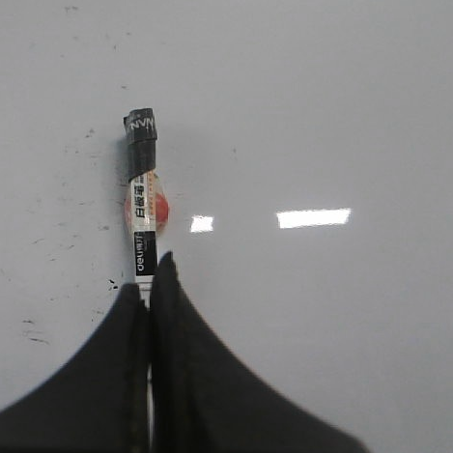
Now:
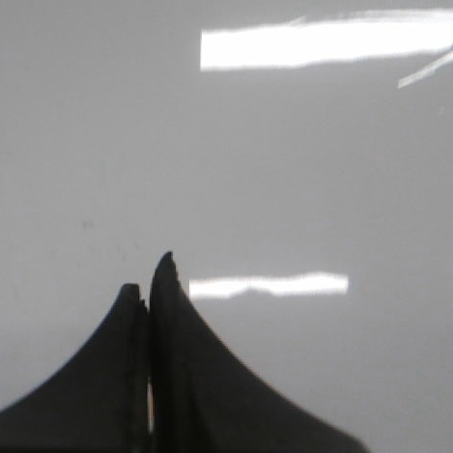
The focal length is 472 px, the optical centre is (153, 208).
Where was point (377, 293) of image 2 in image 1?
[405, 81]
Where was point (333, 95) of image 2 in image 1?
out of view
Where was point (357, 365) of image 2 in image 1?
[379, 160]
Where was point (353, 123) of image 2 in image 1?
out of view
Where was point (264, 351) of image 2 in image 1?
[273, 146]
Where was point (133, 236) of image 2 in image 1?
[124, 21]
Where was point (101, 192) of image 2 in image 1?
out of view
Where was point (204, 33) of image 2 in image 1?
out of view
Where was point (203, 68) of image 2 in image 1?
out of view
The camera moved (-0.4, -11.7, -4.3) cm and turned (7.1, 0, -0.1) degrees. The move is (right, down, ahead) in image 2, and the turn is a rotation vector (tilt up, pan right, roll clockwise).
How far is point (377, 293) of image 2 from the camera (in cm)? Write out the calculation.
Match in image 1: (405, 81)
Lens distortion: small
With the camera's turn undone = (405, 81) rotated by (-7.1, 0, 0.1) degrees = (399, 142)
Parallax in y = 142 - 293 = -151 px
Pixels from centre = 142 - 208 = -66 px
Depth = (focal length * move down - pixels from centre * move ahead) / parallax = (472 * (-11.7) - (-66) * (-4.3)) / (-151) = (-5522.4 - 283.8) / (-151) = -5806.2 / (-151) = 38.5 cm
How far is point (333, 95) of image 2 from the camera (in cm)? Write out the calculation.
Match in image 1: out of view, so can't triangulate
Estimated depth: about 42.7 cm
